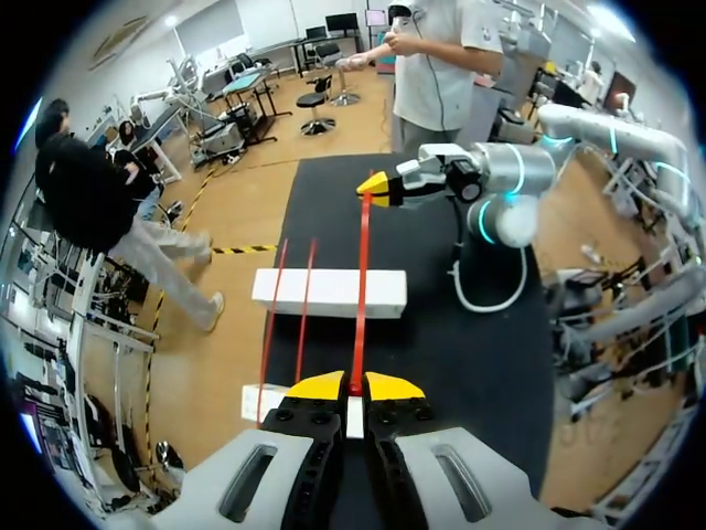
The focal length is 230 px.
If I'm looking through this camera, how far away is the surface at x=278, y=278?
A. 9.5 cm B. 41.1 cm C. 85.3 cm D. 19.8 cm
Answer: B
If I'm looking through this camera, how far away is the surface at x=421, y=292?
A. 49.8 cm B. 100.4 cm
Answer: A
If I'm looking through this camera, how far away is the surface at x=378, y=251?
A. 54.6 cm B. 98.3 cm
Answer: A
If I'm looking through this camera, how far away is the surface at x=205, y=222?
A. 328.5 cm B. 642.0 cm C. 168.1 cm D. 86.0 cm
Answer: C
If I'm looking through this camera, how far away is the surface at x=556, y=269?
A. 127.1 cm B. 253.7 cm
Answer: A
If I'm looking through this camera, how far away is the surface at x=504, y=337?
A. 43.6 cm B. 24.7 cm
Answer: A
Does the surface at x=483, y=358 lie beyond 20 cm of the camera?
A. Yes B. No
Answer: A
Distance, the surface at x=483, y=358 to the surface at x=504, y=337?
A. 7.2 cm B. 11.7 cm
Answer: A
